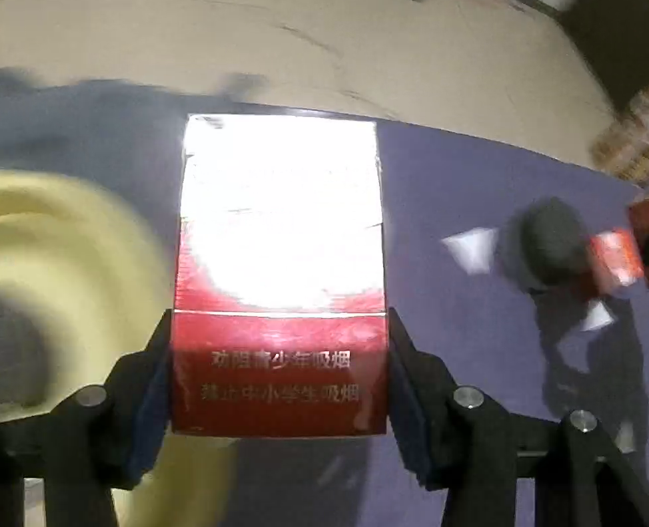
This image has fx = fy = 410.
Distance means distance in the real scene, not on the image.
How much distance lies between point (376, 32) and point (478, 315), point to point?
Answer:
Straight line: 120.3 centimetres.
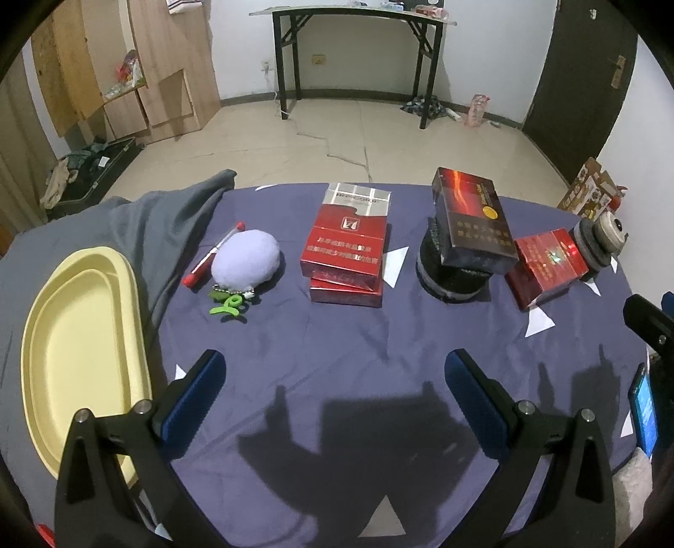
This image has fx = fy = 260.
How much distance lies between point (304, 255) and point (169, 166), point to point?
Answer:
Straight line: 143.9 centimetres.
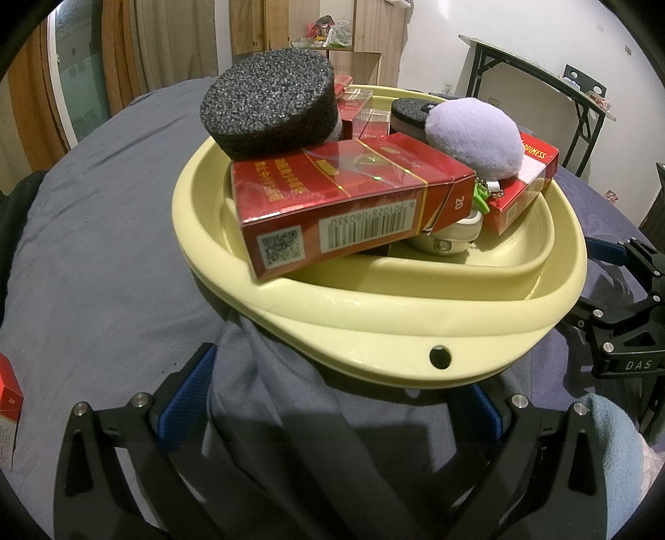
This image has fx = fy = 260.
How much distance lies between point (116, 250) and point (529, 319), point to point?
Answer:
Straight line: 21.9 centimetres.
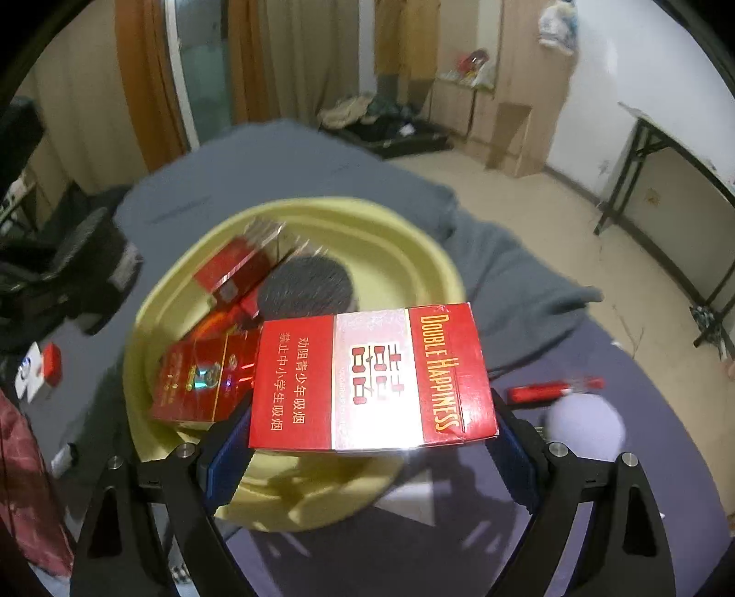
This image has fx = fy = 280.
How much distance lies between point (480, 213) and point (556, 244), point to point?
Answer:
Straight line: 38.2 centimetres.
